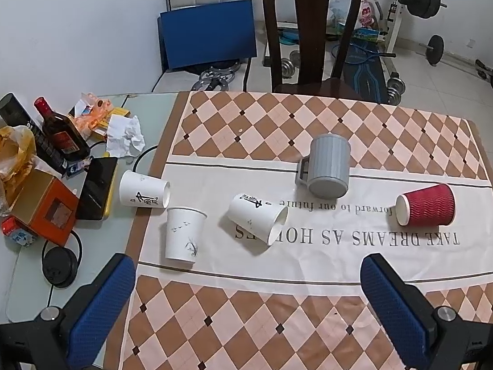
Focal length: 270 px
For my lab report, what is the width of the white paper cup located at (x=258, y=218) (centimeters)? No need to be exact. 6 centimeters
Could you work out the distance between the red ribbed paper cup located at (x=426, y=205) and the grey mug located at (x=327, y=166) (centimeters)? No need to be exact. 21 centimeters
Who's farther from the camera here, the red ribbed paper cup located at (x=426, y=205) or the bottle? the bottle
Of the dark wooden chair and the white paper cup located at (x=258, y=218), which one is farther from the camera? the dark wooden chair
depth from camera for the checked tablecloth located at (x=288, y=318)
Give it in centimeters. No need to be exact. 41 centimeters
